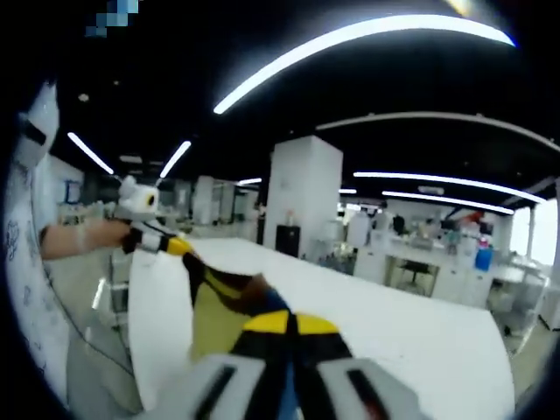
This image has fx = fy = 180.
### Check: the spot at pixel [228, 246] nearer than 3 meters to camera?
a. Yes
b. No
a.

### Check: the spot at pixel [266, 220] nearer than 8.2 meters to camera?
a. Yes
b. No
a.

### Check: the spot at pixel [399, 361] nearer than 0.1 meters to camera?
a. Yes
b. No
b.

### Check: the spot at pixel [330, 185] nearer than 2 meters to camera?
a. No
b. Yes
a.

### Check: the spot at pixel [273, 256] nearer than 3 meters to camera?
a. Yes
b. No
a.

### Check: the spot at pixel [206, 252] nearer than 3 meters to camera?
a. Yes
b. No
a.

